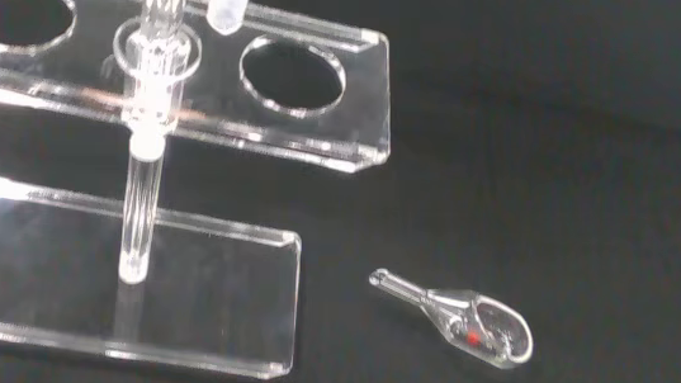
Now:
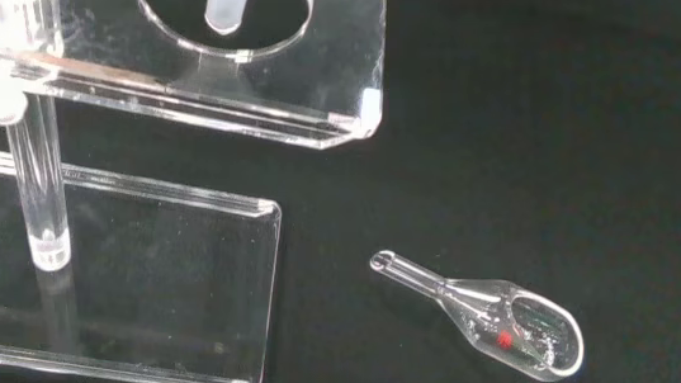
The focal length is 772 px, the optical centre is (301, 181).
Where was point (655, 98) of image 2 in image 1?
[585, 159]
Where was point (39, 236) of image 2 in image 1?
[129, 254]
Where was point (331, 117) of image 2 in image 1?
[360, 149]
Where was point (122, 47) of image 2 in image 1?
[228, 106]
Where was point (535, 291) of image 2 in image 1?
[494, 298]
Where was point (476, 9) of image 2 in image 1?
[443, 91]
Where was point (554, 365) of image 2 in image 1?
[511, 355]
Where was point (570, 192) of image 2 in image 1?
[520, 230]
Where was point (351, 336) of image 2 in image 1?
[357, 335]
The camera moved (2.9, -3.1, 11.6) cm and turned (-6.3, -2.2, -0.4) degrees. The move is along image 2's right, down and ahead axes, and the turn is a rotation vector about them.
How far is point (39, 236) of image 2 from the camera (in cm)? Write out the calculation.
In image 1: (129, 254)
Lens distortion: small
With the camera's turn undone = (129, 254) rotated by (6.3, 2.2, 0.4) degrees = (160, 168)
Shift in x = 160 − 39 = 121 px
Pixels from centre = 160 − 301 = -141 px
Depth = (focal length × move right − pixels from centre × move ahead) / shift = (772 × 2.9 − (-141) × 11.6) / 121 = (2238.8 − (-1635.6)) / 121 = 3874.4 / 121 = 32.0 cm
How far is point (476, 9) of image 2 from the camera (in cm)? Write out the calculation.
In image 1: (443, 91)
Lens distortion: small
With the camera's turn undone = (443, 91) rotated by (6.3, 2.2, 0.4) degrees = (478, 4)
Shift in y = 4 − 9 = -5 px, too small to triangulate
Estimated depth ≈ 49.9 cm
